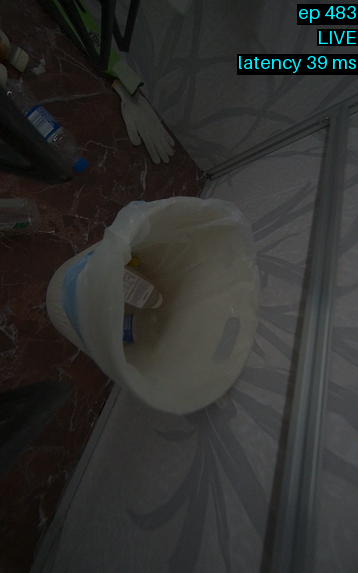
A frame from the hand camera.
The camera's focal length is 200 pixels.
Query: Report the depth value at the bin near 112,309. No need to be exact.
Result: 17 cm.
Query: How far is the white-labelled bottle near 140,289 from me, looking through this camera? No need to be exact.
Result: 38 cm.
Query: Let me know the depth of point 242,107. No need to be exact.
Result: 61 cm.
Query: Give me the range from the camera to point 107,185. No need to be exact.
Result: 50 cm.
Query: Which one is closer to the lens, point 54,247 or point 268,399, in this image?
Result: Point 268,399.
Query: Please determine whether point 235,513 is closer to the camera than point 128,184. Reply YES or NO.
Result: YES.
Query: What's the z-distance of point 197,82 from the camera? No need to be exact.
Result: 59 cm.
